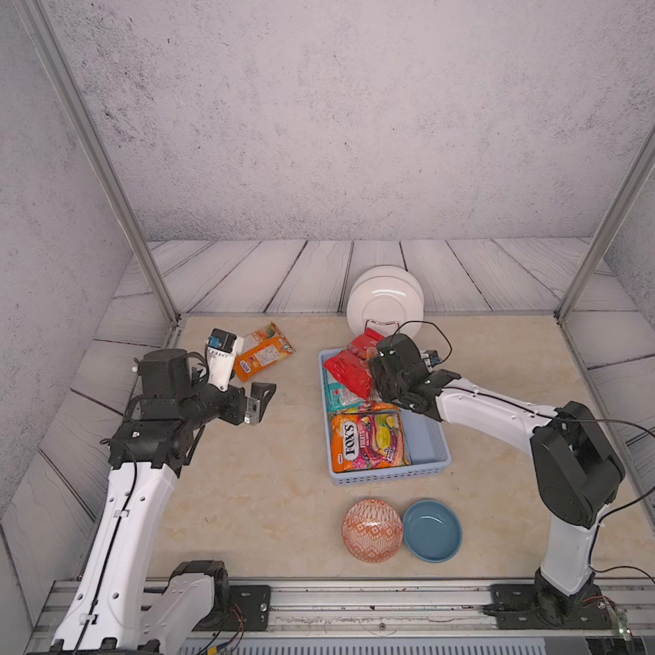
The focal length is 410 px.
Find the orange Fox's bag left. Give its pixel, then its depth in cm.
(360, 441), 89.5 cm
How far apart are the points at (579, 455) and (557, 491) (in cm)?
7.1
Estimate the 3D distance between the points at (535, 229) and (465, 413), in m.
0.663
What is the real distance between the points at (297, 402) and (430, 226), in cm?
55.8
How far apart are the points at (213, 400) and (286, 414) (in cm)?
41.0
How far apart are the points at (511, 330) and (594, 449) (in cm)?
73.0
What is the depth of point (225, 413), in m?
0.655
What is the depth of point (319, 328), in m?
1.203
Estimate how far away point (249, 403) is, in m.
0.663
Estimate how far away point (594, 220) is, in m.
1.032
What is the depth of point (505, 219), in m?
1.031
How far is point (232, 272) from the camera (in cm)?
115.4
